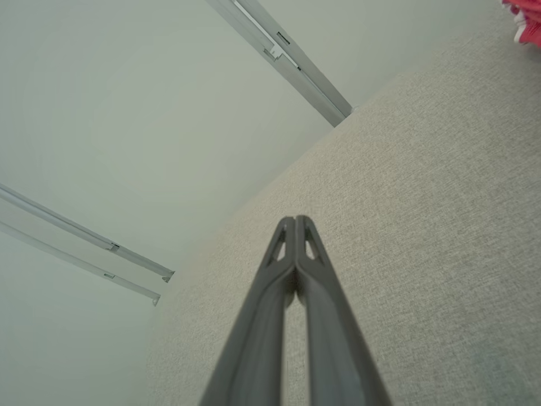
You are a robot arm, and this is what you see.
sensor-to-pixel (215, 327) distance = 0.358 m.
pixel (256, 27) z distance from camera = 0.620 m.
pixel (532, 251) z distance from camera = 0.139 m.
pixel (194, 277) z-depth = 0.533 m.
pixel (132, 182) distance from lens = 0.955 m.
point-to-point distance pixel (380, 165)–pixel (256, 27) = 0.516 m.
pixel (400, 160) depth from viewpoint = 0.254 m.
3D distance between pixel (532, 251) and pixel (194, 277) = 0.499 m.
